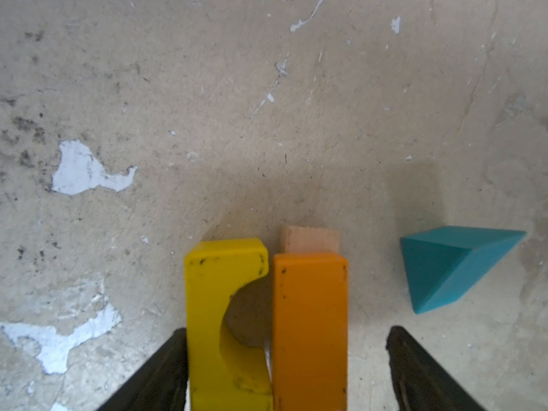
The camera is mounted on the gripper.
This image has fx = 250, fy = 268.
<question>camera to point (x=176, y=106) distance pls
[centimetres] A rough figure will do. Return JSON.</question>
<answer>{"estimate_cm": 11}</answer>
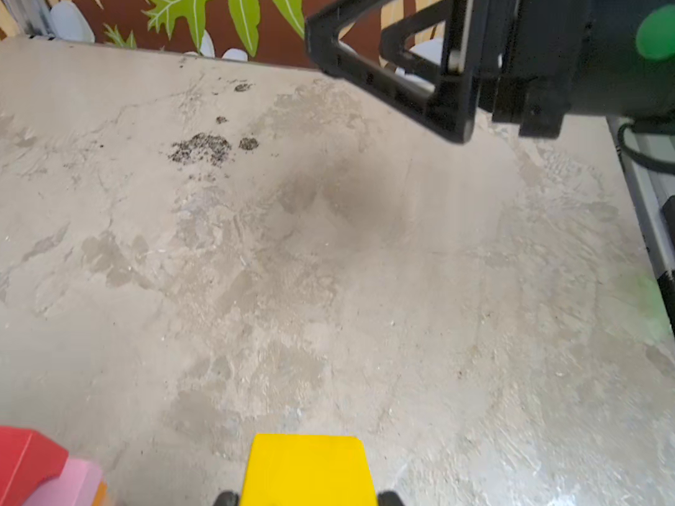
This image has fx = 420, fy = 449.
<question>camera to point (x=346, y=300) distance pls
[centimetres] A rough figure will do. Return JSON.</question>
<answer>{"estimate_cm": 29}</answer>
